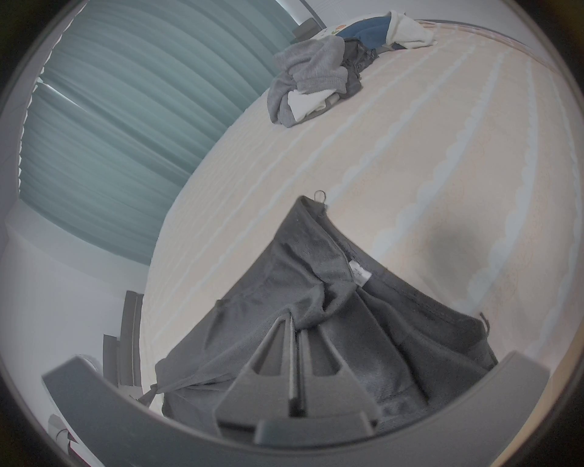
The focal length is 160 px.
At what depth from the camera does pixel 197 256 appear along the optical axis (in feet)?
1.076

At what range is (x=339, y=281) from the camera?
0.115 metres

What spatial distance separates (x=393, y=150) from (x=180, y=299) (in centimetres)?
48.1

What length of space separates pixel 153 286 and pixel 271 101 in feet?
2.912

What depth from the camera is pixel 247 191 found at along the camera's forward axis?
0.291 meters

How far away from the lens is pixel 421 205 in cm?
10.6

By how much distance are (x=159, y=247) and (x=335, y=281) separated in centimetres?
112.3

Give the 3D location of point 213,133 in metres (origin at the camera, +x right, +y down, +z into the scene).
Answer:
(-0.698, -0.900, 1.172)

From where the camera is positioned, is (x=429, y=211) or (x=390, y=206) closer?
(x=429, y=211)

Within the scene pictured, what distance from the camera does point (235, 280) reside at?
0.688 ft

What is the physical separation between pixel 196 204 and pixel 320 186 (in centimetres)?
50.8

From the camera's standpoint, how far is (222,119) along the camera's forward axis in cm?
111.4

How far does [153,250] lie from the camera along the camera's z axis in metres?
1.738

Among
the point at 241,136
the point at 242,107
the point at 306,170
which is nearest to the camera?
the point at 306,170

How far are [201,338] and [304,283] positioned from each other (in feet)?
0.643

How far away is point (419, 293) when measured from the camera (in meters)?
0.087

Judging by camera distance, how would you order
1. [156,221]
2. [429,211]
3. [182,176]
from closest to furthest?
[429,211], [182,176], [156,221]

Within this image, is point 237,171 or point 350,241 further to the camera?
point 237,171

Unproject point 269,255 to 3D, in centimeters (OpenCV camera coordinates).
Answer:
(-2.4, 2.3, 17.0)

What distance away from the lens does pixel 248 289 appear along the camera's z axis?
17.4 cm

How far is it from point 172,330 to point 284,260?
0.385 metres

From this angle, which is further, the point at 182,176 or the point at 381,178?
the point at 182,176

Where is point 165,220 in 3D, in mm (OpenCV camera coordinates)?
(-1039, -112, 1086)
